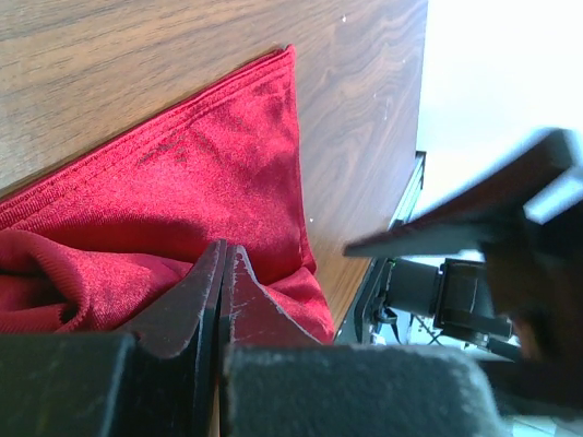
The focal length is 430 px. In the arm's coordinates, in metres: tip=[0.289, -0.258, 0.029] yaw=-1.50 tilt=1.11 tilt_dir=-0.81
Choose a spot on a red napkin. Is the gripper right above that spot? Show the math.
Red napkin: at (73, 255)
Going straight down, the gripper lands at: (177, 240)
Gap right in the image ≈ -0.051 m
Gap up in the image ≈ 0.015 m (as if seen from straight overhead; perspective puts the point's pixel below the landing spot)
Image right, in the arm's axes = (cos(yaw), sin(yaw)) = (cos(-1.50), sin(-1.50)) = (0.071, -0.997)
Image up, in the arm's axes = (-sin(yaw), cos(yaw)) = (0.997, 0.071)
Move = gap right × image right + gap up × image up = -0.051 × (0.071, -0.997) + 0.015 × (0.997, 0.071) = (0.011, 0.052) m
Goal = tip + move = (0.289, -0.258) + (0.011, 0.052) = (0.300, -0.206) m
Distance to move = √(0.011² + 0.052²) = 0.053 m
Lined up (within 0.02 m)? 0.053 ≥ 0.02, so no
